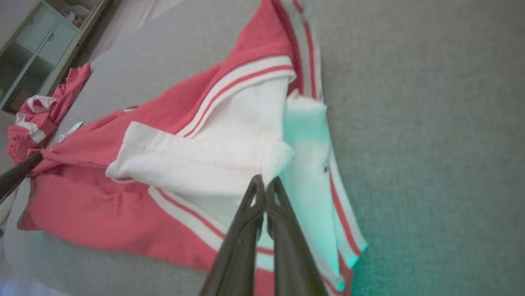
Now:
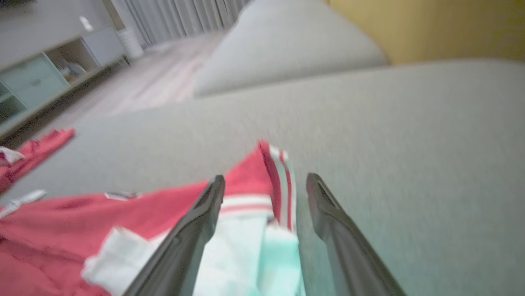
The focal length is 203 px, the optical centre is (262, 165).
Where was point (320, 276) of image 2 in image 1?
[354, 147]
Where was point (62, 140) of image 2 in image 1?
[83, 77]
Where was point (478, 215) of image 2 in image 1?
out of view
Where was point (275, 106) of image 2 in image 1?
out of view
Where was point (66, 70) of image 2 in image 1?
[71, 14]
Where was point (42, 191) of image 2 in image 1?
[79, 123]
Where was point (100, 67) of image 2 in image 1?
[101, 2]
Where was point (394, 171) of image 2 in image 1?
[460, 7]
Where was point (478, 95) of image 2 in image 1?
out of view
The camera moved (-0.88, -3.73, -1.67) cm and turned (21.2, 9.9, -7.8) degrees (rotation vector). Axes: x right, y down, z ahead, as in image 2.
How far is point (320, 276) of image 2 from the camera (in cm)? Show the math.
Match in image 1: (354, 147)
Lens distortion: small
Without the rotation = (354, 147) rotated by (-21.2, -9.9, 7.8) degrees = (314, 233)
Shift in y = 233 - 276 = -43 px
Pixels from centre = 233 - 165 = 68 px
Depth = (focal length · move down - pixels from centre · move ahead) / shift = (203 · (-3.73) - 68 · (-1.67)) / (-43) = (-757.19 - (-113.56)) / (-43) = -643.63 / (-43) = 15.0 cm
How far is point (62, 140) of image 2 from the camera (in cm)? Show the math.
Match in image 1: (83, 77)
Lens distortion: too large to triangulate
Estimated depth ≈ 39.1 cm
